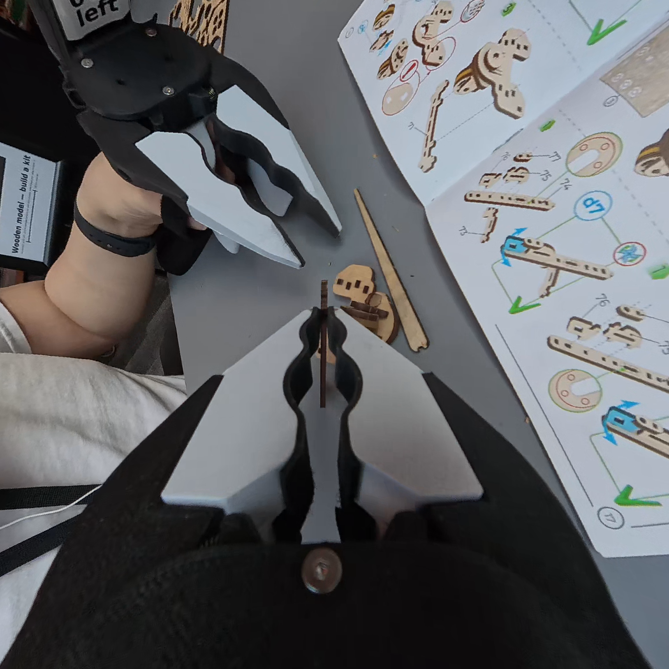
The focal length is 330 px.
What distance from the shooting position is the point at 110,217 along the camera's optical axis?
25.1cm

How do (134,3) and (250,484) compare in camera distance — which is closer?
(250,484)

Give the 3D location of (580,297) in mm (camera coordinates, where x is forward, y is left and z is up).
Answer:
(118, -86, 13)

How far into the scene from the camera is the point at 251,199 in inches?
10.64

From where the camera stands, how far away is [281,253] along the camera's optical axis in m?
0.174

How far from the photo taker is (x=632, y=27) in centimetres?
11.9

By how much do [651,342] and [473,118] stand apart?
0.112 metres

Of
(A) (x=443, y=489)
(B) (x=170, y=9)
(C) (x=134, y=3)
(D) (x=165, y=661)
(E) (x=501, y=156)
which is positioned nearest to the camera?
(D) (x=165, y=661)

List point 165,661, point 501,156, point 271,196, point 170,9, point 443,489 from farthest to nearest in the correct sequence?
1. point 170,9
2. point 271,196
3. point 501,156
4. point 443,489
5. point 165,661

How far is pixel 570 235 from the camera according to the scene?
121 millimetres

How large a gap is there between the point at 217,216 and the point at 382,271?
0.297 ft

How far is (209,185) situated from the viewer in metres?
0.170

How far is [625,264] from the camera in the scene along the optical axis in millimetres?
111

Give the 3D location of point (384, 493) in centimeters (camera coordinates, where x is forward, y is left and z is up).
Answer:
(6.7, -1.0, -3.2)

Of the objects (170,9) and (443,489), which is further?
(170,9)

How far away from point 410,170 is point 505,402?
117 millimetres

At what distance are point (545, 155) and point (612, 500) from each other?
0.407ft

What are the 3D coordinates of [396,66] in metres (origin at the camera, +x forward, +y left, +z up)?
(0.178, -0.032, 0.142)

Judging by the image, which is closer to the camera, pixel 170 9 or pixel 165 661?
pixel 165 661

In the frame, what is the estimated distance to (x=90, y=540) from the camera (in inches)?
2.21

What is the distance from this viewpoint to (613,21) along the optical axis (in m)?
0.120

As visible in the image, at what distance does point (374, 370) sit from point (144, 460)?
0.062 m

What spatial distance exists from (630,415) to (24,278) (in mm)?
2464
